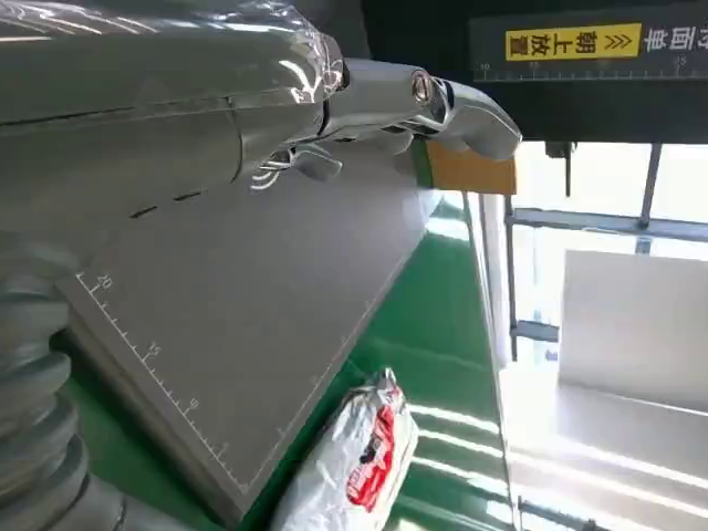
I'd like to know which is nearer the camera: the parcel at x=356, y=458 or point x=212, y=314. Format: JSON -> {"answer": "point x=212, y=314"}
